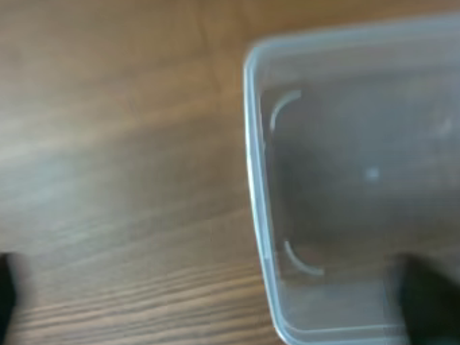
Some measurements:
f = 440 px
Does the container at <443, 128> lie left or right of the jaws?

Right.

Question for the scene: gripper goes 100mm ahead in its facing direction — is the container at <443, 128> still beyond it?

Yep.

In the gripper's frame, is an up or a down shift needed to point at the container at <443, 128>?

Down.

